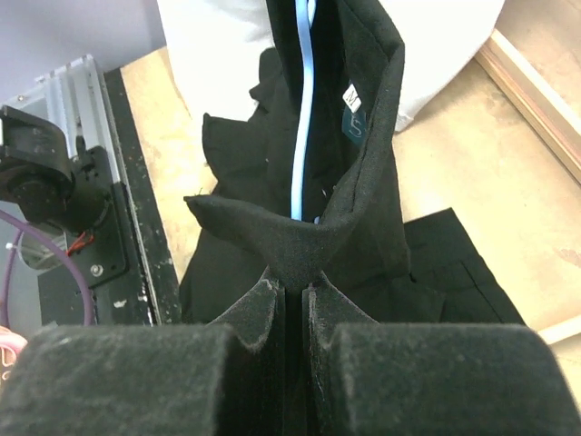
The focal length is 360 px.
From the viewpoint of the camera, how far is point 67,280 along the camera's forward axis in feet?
1.38

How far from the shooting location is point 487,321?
318 mm

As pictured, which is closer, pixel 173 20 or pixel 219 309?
pixel 219 309

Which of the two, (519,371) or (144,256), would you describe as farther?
(144,256)

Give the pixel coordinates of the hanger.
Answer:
(299,136)

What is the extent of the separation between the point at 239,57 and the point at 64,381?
529 mm

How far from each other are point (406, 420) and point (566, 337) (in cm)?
34.4

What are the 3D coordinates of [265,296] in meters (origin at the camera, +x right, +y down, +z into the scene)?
(-0.008, 0.020, 0.096)

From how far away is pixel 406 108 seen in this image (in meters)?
0.40

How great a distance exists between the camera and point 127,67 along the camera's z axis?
1.849 feet

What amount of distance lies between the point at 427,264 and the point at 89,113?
52.1cm

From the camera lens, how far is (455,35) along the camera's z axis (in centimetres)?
38.6

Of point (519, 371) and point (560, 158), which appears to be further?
point (560, 158)

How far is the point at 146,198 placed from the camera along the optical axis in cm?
46.0

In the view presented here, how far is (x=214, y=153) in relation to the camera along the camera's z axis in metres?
0.41

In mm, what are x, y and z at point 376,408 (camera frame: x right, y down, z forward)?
(7, 16, 30)

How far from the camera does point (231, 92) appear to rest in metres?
0.48

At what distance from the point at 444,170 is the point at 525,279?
136mm
